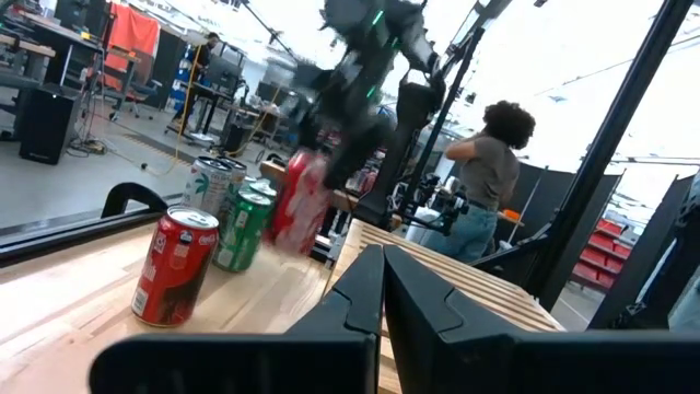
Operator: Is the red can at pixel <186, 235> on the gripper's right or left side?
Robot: Left
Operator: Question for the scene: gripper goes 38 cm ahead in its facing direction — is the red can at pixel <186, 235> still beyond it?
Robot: Nope
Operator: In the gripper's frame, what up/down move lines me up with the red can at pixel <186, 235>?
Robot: Down by 11.0 cm
